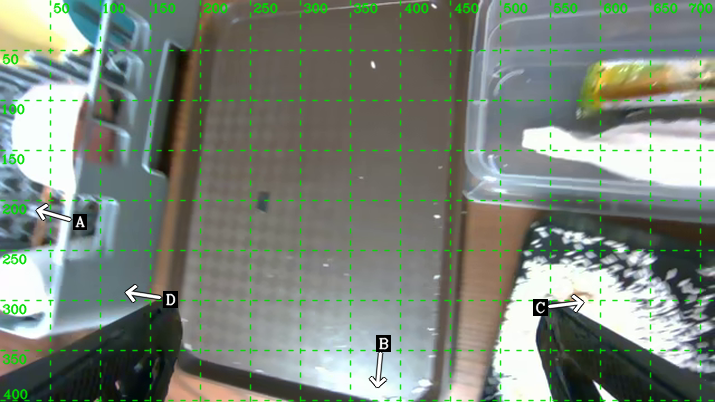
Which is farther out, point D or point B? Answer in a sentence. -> When point D and point B are compared by camera distance, the farther is point D.
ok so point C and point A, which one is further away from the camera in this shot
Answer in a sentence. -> Of the two, point C and point A, the farther is point A.
